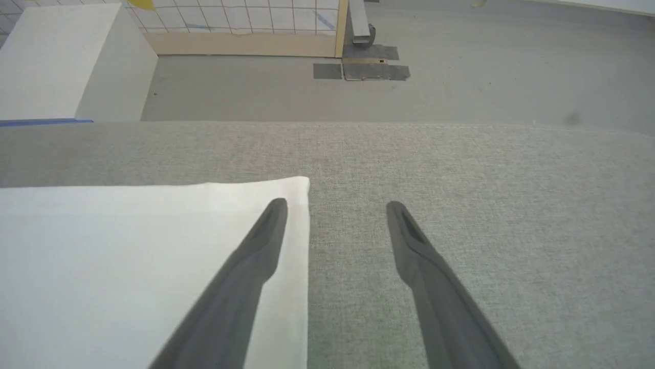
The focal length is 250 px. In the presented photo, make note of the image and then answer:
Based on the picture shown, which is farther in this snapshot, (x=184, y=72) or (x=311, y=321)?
(x=184, y=72)

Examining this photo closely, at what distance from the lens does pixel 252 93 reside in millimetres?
618

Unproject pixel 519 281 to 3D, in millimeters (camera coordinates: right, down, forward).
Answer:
(107, 54, 138)

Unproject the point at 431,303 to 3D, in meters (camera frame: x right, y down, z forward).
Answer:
(0.028, 0.032, 0.067)

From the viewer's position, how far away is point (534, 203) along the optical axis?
0.161 metres

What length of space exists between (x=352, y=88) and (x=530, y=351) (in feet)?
1.994

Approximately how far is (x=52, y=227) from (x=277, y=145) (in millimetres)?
135

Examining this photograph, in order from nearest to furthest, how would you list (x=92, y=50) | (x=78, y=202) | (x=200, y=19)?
(x=78, y=202)
(x=92, y=50)
(x=200, y=19)

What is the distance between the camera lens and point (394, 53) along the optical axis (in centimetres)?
68.5

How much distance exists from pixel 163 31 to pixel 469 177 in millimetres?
721

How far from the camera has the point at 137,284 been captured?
0.124 metres

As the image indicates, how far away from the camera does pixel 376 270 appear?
0.444 feet

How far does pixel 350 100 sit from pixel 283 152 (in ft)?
1.625

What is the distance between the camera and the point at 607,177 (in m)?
0.178

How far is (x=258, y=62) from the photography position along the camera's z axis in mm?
652

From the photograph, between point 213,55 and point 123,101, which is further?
point 213,55

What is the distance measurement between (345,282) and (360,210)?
0.135 feet

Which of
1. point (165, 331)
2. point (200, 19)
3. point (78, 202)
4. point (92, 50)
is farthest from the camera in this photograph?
point (200, 19)

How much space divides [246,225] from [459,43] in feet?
2.729

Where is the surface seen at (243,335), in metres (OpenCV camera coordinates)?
(-0.022, 0.040, 0.066)

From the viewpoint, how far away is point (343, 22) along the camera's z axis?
0.564 metres

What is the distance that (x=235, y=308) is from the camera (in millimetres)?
65

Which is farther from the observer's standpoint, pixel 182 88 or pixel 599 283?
pixel 182 88
